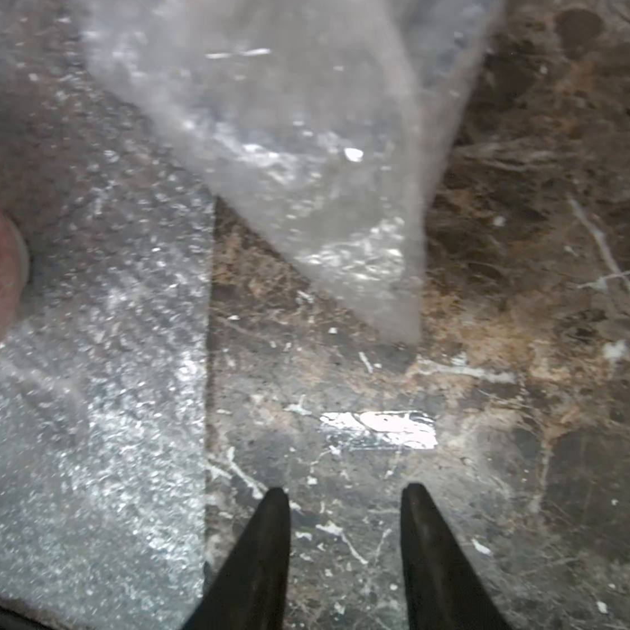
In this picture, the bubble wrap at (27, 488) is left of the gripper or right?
Left.

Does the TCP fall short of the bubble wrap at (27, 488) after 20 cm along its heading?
No.

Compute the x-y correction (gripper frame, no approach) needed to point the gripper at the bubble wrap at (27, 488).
19.7 cm left, 11.7 cm down.

